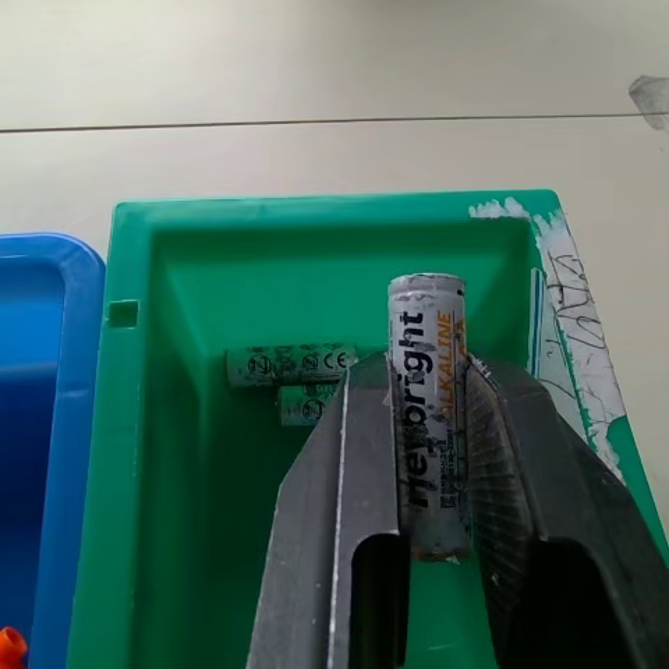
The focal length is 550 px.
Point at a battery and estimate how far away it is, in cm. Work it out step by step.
Position in the image: (429, 418)
Edges: (427, 273), (431, 558)
Span in the image = √((431 - 427)² + (558 - 273)²) = 285 px
True span ≈ 4.5 cm
Depth = focal length × true span / span in the image = 550 × 4.5 / 285 = 8.7 cm
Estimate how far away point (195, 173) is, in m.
0.244
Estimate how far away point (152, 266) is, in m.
0.135
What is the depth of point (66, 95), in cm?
25.6
